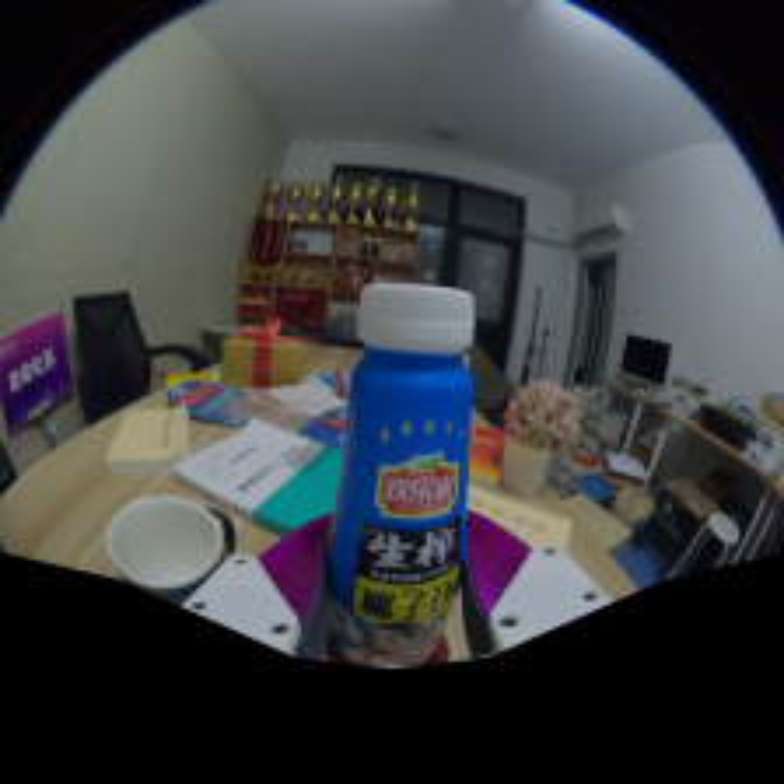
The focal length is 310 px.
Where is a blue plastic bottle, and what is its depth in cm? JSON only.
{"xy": [411, 456], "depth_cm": 8.9}
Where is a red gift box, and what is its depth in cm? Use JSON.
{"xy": [257, 355], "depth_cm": 66.1}
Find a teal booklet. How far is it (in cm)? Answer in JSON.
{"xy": [295, 481], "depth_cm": 35.3}
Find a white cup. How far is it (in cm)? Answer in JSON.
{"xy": [162, 540], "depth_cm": 13.9}
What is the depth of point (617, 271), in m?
2.382
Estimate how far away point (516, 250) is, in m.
3.202
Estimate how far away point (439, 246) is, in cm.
316.0
